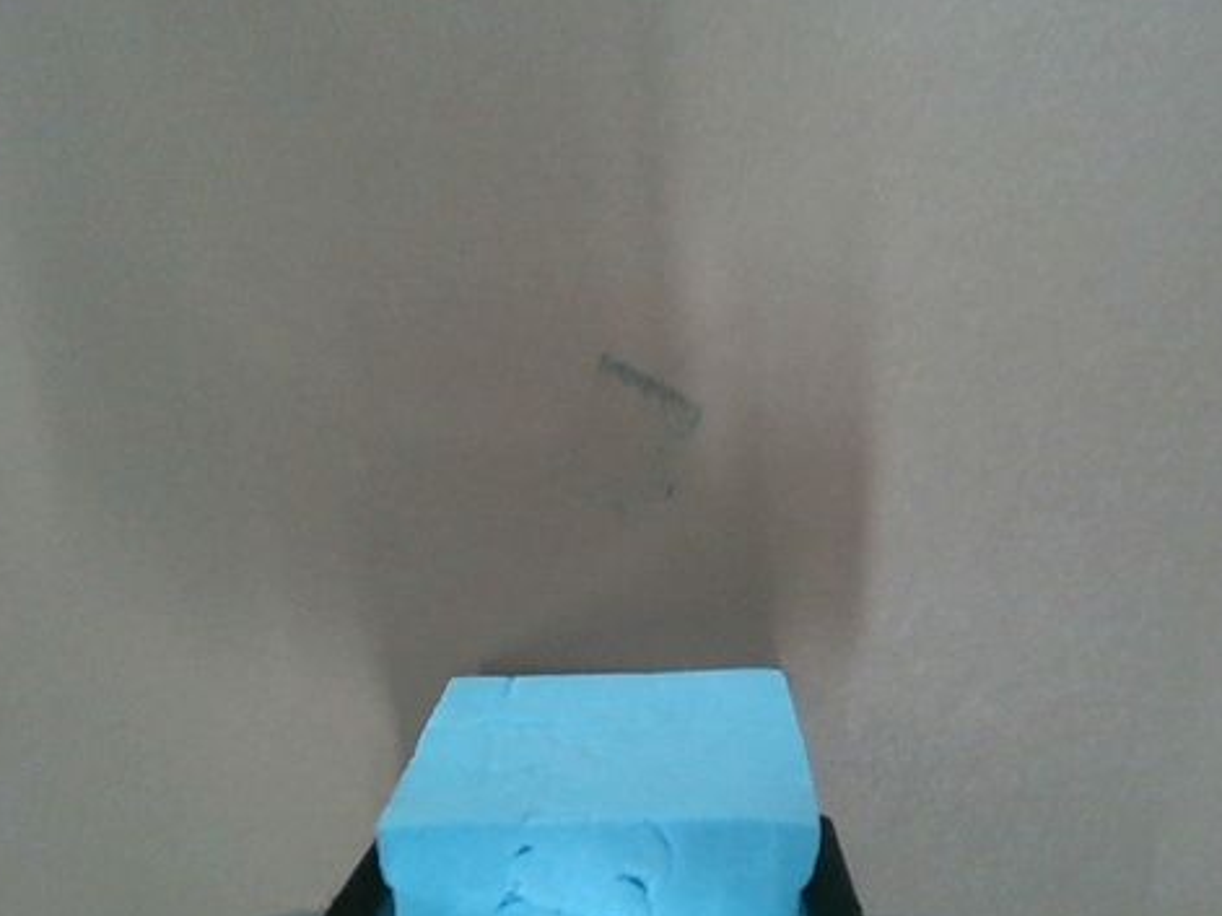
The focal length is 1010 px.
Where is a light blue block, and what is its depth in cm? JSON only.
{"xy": [603, 836], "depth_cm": 12.9}
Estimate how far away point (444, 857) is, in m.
0.13
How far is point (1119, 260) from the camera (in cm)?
16.6
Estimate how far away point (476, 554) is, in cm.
18.3
